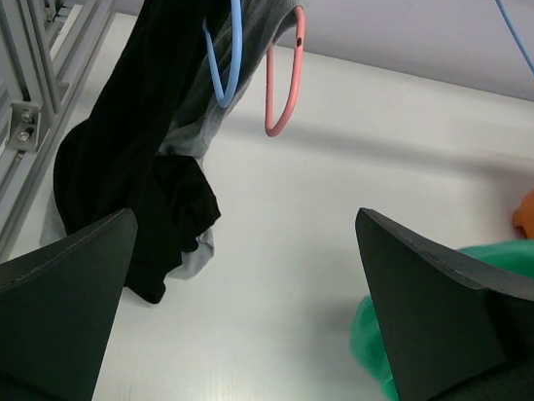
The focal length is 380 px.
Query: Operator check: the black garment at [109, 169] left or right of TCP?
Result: For the black garment at [109, 169], it's left.
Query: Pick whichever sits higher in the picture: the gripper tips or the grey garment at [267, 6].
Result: The grey garment at [267, 6] is higher in the picture.
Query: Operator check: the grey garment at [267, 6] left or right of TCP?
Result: For the grey garment at [267, 6], it's right.
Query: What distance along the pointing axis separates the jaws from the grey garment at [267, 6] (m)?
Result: Estimated 0.128 m.
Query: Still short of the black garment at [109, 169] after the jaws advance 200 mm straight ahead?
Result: no
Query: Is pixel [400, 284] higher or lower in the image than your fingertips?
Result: Pixel [400, 284] is lower in the image.
